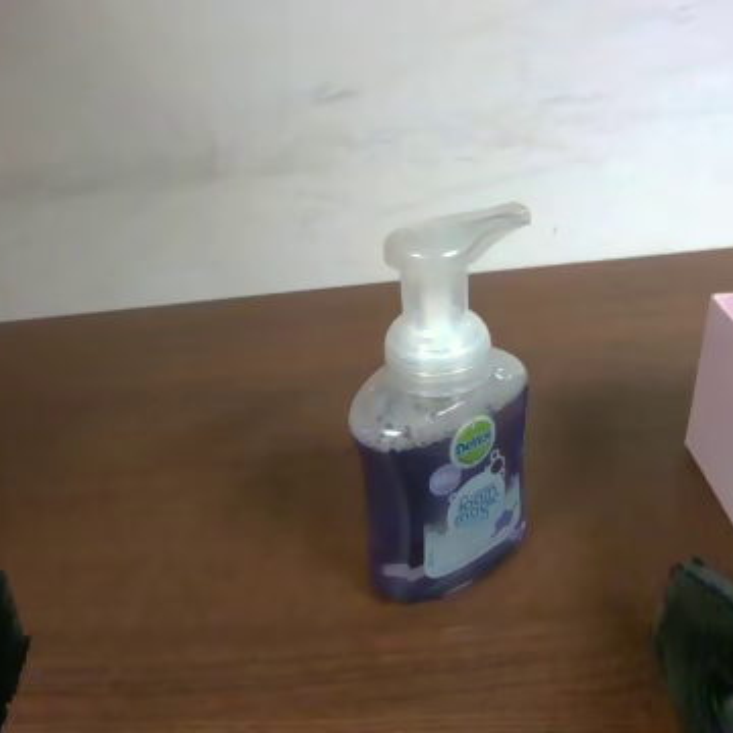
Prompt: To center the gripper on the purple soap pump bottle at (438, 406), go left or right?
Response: Easy: right.

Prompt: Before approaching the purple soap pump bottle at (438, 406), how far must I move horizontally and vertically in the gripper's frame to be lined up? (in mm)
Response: It's 37 mm right and 53 mm down.

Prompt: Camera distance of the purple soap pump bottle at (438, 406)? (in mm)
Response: Around 255 mm.

